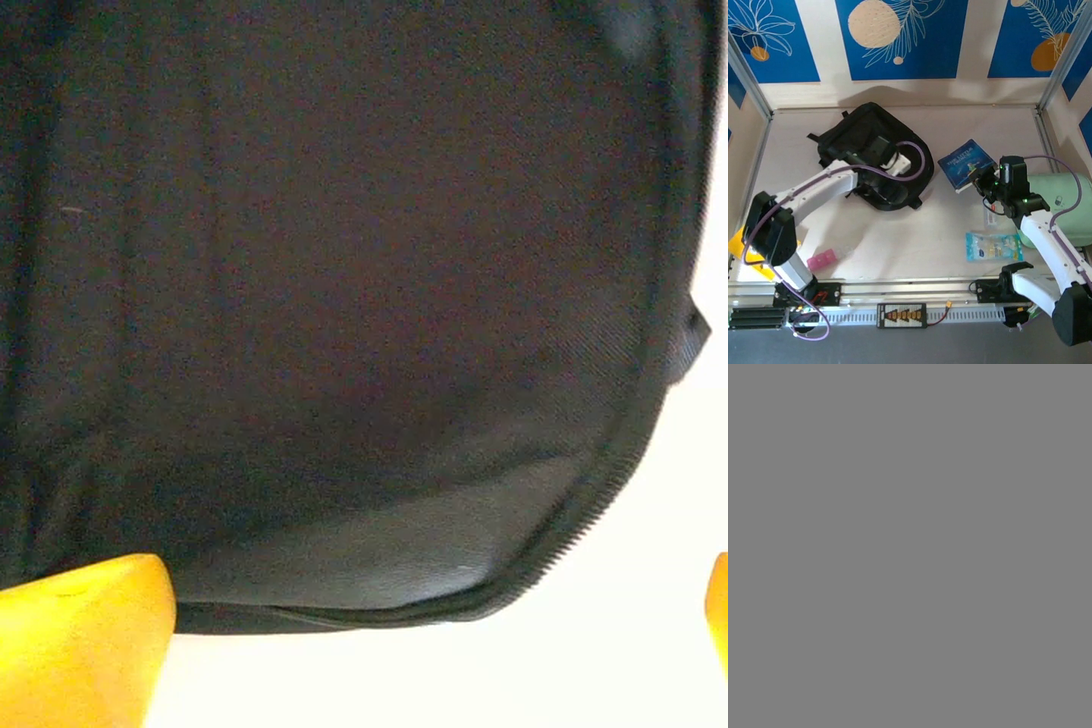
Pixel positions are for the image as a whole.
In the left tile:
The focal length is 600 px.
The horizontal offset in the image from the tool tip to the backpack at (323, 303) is four centimetres left.
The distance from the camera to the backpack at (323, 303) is nineteen centimetres.
